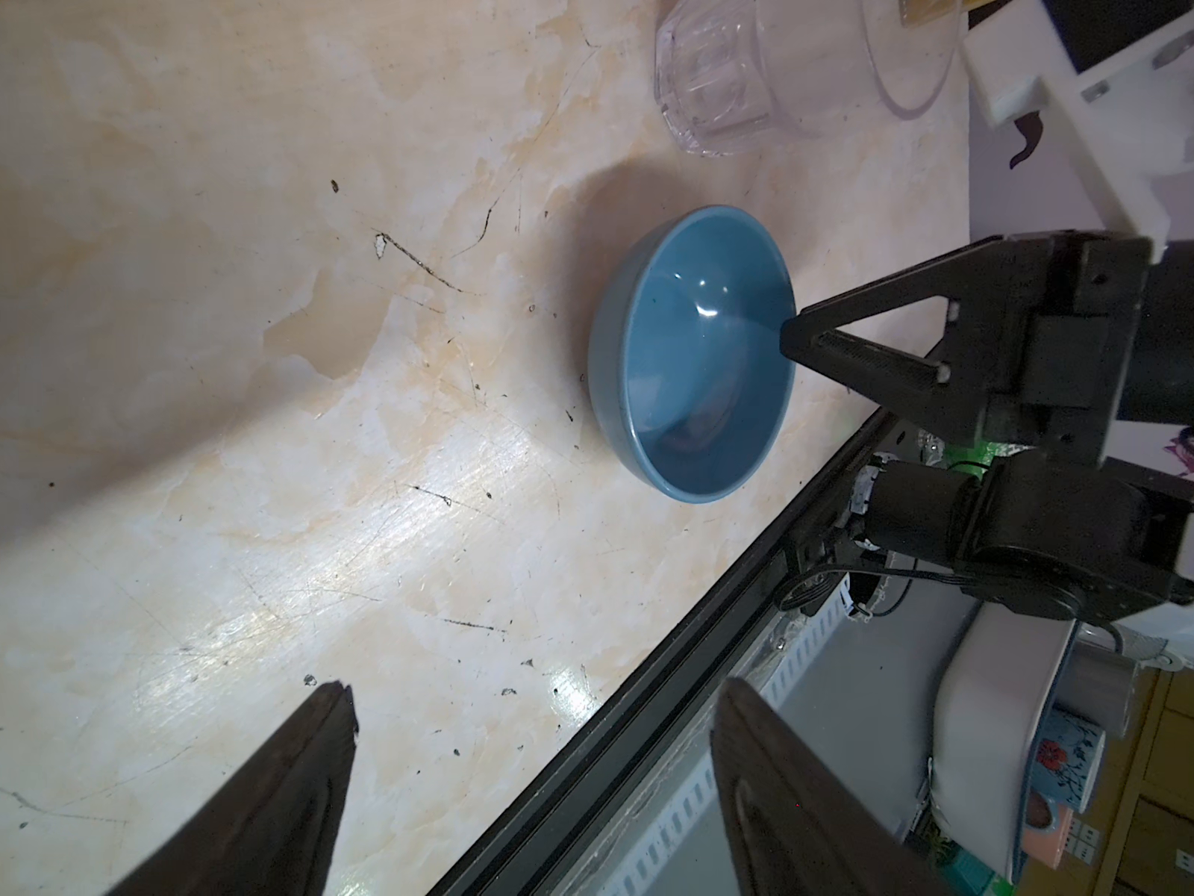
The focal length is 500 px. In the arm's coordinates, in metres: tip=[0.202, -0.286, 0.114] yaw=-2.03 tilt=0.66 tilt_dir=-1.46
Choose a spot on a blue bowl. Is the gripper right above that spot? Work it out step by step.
Blue bowl: at (692, 375)
Spot straight below the gripper: (361, 545)
Offset right in the picture: about 0.163 m
Offset up in the picture: about 0.055 m
Picture right, in the arm's axes = (cos(yaw), sin(yaw)) = (cos(-2.03), sin(-2.03)) = (-0.443, -0.896)
Picture up, in the arm's axes = (-sin(yaw), cos(yaw)) = (0.896, -0.443)
Move = offset right * picture right + offset up * picture up = 0.163 * (-0.443, -0.896) + 0.055 * (0.896, -0.443) = (-0.023, -0.170) m
New position = tip + move = (0.202, -0.286) + (-0.023, -0.170) = (0.179, -0.456) m
Length of the move = sqrt((-0.023)^2 + (-0.170)^2) = 0.172 m
Lined up (within 0.02 m)? 0.172 >= 0.02, so no
